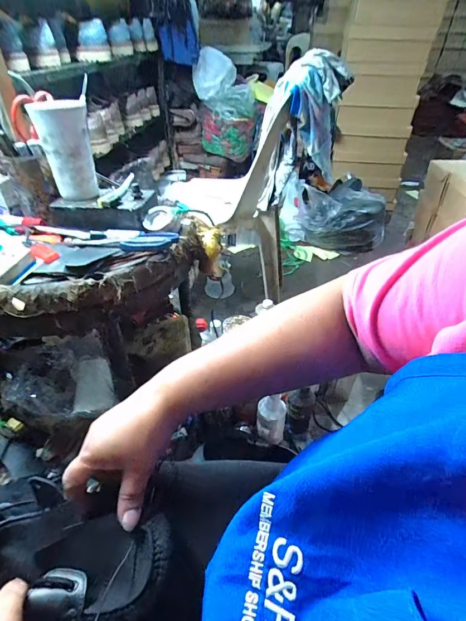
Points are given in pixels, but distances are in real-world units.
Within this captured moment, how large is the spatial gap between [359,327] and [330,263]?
1.37m

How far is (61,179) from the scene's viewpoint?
1.825 feet

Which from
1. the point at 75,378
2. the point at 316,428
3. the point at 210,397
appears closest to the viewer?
the point at 210,397

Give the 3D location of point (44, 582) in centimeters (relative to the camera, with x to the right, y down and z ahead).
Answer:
(-16.7, 24.1, 30.6)

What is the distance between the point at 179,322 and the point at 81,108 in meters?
0.40

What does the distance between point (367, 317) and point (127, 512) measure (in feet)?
0.89

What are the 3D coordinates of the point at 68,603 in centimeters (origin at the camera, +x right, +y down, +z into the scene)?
(-14.3, 25.5, 30.0)

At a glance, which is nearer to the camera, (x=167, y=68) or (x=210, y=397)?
(x=210, y=397)

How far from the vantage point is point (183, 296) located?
785mm

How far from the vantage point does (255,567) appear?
18.4 cm

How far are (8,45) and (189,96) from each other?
0.95 metres

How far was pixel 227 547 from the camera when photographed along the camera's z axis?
19.2 cm

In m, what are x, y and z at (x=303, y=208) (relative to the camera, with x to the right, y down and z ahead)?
(0.344, -0.499, 1.681)

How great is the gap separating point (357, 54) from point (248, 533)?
71.76 inches

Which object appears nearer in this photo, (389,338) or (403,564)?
(403,564)

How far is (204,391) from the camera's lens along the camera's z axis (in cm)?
31.6

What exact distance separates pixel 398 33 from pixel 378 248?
911mm

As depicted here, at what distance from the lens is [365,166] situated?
176.4 cm

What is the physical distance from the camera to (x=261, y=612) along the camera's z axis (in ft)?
0.57

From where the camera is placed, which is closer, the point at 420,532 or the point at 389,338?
the point at 420,532

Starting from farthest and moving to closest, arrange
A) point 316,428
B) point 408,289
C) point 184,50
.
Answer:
point 184,50 > point 316,428 > point 408,289

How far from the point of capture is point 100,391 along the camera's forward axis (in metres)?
0.57

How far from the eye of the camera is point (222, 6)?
220.7 cm
